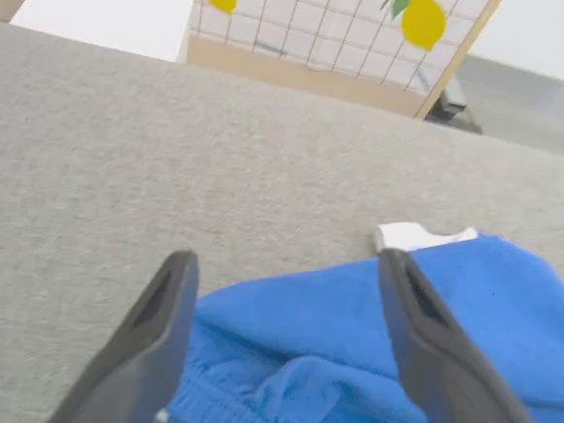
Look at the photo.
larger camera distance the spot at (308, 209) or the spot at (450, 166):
the spot at (450, 166)
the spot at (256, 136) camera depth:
292mm
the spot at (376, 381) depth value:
167mm
